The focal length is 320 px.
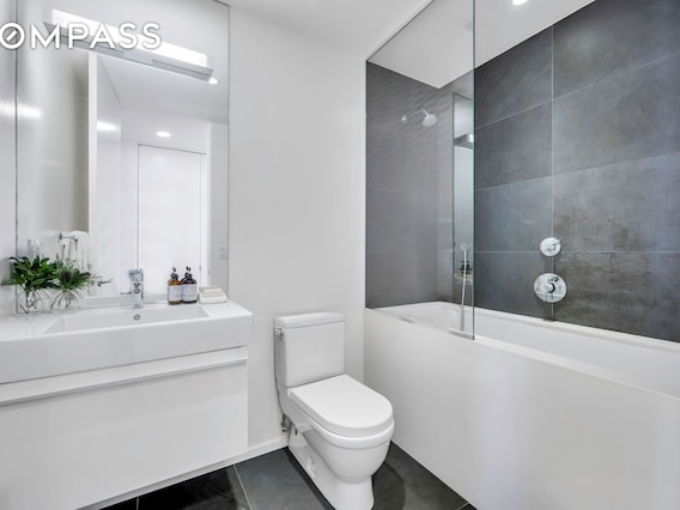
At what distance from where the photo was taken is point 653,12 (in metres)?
1.68

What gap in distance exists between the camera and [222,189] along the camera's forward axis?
1725 millimetres

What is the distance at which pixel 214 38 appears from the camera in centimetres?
169

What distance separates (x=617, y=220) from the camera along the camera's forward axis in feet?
5.96

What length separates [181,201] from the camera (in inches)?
65.2

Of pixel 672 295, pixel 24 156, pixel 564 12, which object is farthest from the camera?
pixel 564 12

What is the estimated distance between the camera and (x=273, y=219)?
188cm

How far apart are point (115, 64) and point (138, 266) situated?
97 centimetres

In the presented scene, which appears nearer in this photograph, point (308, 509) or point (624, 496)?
point (624, 496)

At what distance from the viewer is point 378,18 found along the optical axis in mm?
1848

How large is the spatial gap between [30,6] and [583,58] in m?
2.79

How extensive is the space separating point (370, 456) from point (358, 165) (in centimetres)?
169

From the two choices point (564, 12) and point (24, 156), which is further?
point (564, 12)

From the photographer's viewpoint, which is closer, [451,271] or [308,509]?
[308,509]

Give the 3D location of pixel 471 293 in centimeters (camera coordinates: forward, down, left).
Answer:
(172, 21, -69)

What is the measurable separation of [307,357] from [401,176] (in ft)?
4.21

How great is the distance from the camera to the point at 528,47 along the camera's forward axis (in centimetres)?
217

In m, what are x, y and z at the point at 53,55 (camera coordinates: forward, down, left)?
(1.37, -0.88, 1.27)

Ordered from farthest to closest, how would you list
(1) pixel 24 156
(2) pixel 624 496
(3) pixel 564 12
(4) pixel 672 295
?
(3) pixel 564 12 → (4) pixel 672 295 → (1) pixel 24 156 → (2) pixel 624 496

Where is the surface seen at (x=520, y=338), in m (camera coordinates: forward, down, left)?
(2.06, 0.53, -1.13)

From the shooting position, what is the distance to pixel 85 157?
1440mm

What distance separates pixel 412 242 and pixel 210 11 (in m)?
1.73

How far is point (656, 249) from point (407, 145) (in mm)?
1411
